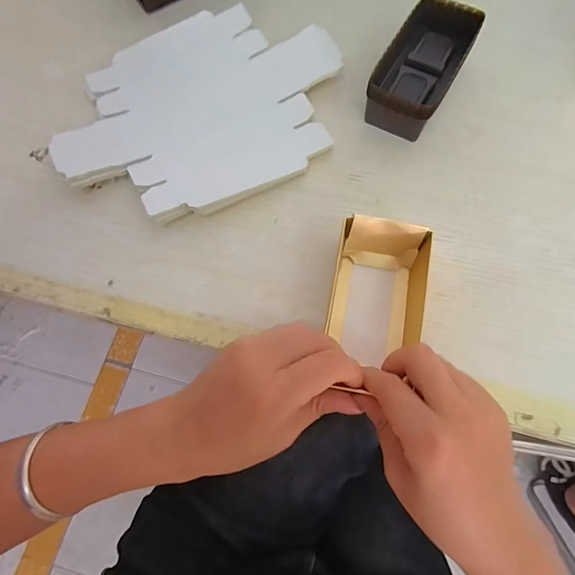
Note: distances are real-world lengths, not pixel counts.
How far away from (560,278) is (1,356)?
4.038ft

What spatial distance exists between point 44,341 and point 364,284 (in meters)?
1.042

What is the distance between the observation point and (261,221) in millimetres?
287

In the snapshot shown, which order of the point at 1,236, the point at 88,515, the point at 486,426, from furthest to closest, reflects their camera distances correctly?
the point at 88,515, the point at 1,236, the point at 486,426

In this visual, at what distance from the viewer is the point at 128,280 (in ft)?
0.895

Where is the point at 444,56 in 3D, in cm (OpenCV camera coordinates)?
(13.2, -19.4, 31.4)

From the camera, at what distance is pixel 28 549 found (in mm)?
829

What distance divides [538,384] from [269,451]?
0.598 ft

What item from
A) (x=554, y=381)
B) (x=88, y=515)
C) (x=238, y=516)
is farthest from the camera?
(x=88, y=515)

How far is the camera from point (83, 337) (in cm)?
100.0

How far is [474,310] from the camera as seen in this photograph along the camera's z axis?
262mm

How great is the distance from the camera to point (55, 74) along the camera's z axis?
0.349 meters

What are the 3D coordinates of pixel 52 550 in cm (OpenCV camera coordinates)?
(-54.1, 60.3, 84.3)

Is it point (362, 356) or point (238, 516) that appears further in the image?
point (238, 516)

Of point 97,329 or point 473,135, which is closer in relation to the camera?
point 473,135

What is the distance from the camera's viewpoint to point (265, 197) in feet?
0.960

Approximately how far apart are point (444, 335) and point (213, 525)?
0.879 ft

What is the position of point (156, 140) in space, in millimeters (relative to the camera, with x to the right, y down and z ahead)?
(-107, -120, 304)

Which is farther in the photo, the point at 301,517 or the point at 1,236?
the point at 301,517

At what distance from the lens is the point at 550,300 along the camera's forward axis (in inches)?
10.39

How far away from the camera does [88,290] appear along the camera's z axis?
27.2 cm

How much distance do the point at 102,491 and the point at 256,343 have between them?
0.419 feet

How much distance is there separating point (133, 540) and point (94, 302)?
27.9cm
